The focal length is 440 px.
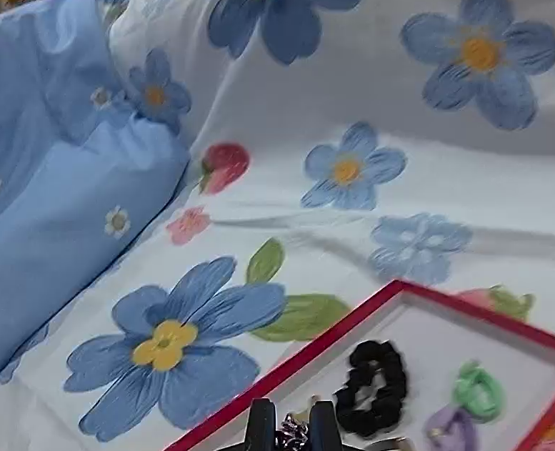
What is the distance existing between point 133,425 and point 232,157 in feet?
1.544

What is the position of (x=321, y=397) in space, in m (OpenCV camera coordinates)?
(0.038, 0.146, 0.357)

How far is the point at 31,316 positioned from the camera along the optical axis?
603 mm

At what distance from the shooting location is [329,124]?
0.602 m

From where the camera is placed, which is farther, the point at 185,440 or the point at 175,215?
the point at 175,215

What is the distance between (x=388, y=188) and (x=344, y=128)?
0.369ft

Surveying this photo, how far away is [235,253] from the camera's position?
0.593m

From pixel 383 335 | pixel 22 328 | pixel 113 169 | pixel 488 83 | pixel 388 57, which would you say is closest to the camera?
pixel 383 335

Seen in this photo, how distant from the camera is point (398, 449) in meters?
0.271

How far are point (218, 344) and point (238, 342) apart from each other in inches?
0.99

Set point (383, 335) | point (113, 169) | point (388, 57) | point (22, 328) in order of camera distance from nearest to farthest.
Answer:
1. point (383, 335)
2. point (388, 57)
3. point (22, 328)
4. point (113, 169)

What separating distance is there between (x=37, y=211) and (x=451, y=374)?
66.6 cm

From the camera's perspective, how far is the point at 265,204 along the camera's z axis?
63.5cm

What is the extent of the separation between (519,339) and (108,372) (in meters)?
0.444

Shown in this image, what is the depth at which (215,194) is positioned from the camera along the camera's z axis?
72.5cm

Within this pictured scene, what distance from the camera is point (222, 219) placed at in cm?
66.0

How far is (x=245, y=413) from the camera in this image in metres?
0.360

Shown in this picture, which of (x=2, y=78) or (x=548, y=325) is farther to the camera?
(x=2, y=78)

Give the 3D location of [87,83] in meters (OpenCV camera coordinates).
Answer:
(-0.392, -0.308, 0.832)

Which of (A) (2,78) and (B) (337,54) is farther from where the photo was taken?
(A) (2,78)

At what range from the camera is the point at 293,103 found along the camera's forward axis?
0.620 metres

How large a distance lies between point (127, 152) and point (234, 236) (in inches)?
11.43

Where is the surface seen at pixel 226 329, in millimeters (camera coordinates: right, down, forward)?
(-56, 113, 472)
